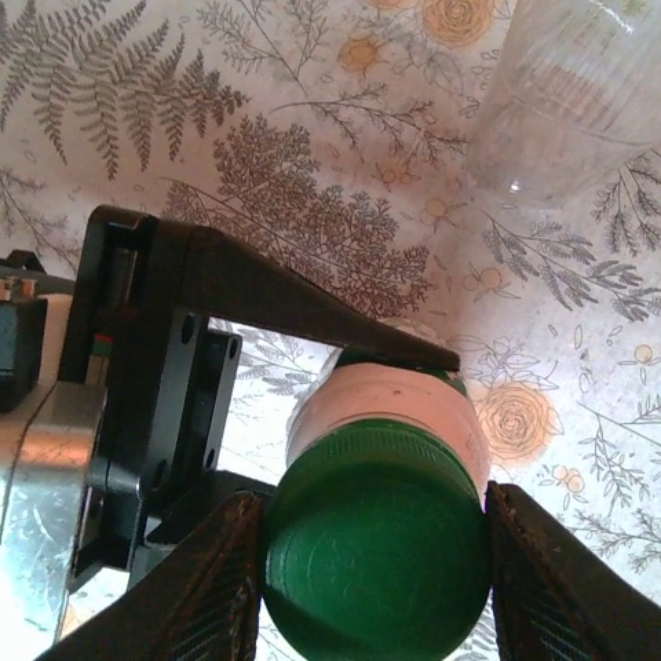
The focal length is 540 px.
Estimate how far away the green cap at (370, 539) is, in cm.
9.0
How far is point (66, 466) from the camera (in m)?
0.075
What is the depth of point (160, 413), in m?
0.135
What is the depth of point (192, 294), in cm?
13.0
